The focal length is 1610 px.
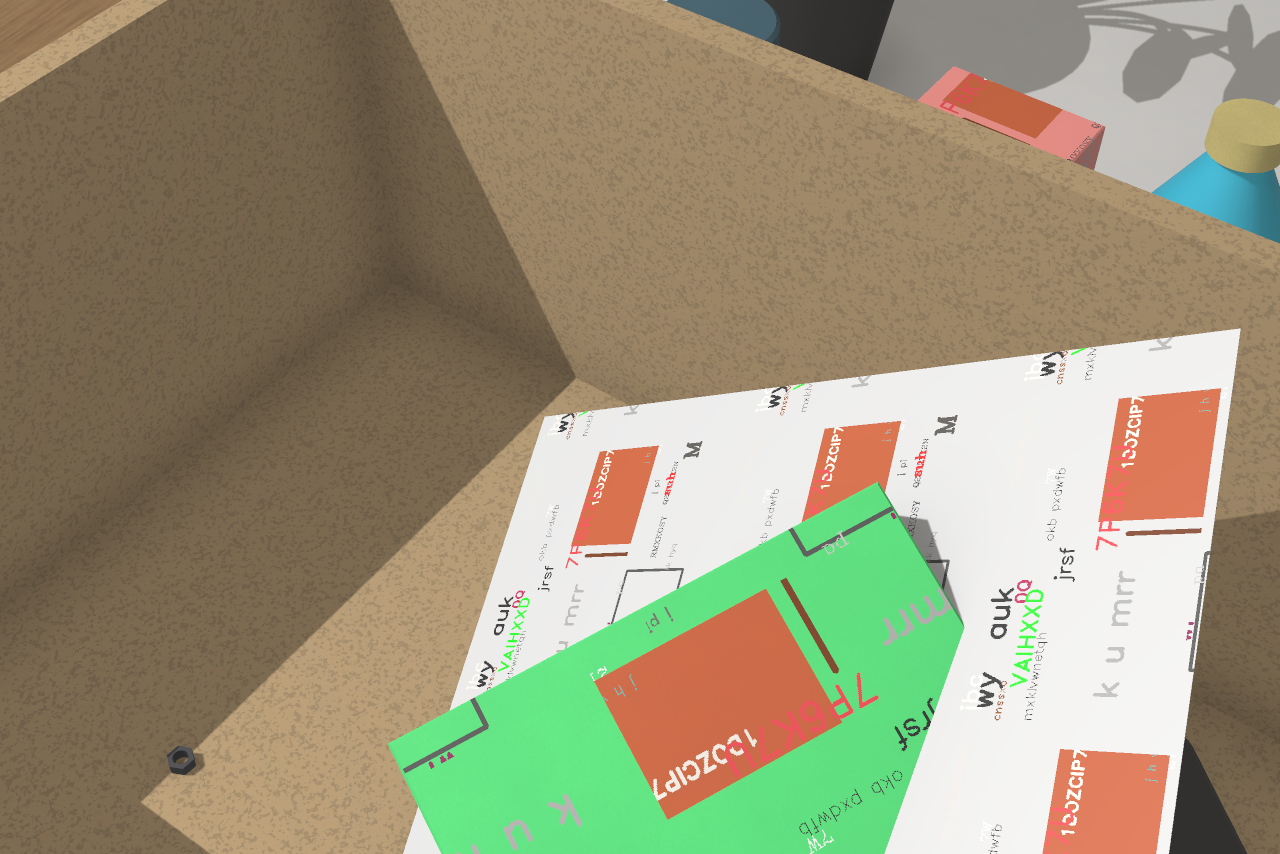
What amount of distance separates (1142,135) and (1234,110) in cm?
30.3

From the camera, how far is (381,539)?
715mm

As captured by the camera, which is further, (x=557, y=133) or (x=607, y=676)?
(x=557, y=133)

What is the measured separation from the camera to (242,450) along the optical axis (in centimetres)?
75.0

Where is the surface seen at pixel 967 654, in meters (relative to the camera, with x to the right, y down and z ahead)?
(0.098, 0.068, 0.482)

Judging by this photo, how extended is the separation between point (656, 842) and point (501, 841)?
0.045m

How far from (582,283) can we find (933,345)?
18.0 cm

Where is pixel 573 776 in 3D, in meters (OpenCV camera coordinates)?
(-0.020, 0.103, 0.474)

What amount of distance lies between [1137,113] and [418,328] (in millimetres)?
439

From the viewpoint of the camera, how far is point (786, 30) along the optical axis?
0.880 m

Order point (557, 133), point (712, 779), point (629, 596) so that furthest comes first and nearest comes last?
1. point (557, 133)
2. point (629, 596)
3. point (712, 779)

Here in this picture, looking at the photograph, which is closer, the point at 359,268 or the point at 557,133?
the point at 557,133

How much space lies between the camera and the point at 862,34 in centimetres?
89.7

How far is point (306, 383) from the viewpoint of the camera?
780 mm

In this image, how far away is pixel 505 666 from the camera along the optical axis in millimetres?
616

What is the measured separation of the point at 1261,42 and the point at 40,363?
73.5cm

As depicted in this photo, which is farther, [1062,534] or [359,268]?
[359,268]

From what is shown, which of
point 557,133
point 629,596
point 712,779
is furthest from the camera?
point 557,133

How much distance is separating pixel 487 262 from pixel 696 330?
0.121 m

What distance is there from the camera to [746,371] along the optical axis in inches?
27.65

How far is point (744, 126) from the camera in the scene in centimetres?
61.2

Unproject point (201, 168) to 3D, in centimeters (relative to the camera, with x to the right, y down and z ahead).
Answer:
(-18.3, -10.8, 67.2)

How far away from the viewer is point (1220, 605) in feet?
2.031
